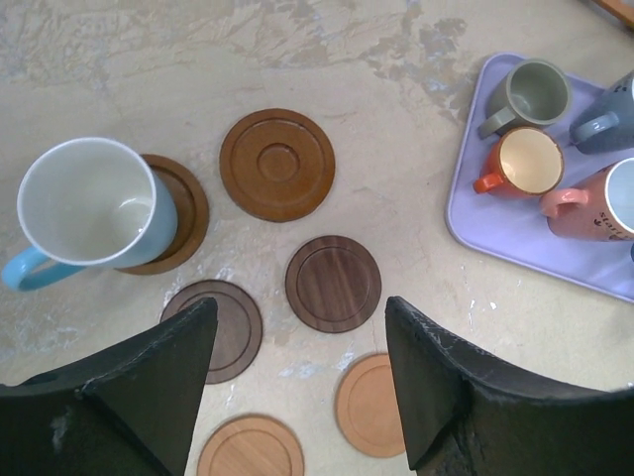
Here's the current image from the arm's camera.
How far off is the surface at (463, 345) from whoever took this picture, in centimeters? It's roughly 10 centimeters from the lens.
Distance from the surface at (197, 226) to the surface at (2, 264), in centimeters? My estimate is 17 centimeters.
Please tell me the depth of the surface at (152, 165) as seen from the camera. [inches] The surface at (152, 165) sits about 14 inches away.
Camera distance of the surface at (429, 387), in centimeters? Around 9 centimeters.
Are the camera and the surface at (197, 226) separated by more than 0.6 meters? Nope.
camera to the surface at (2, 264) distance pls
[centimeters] Close to 33 centimeters.
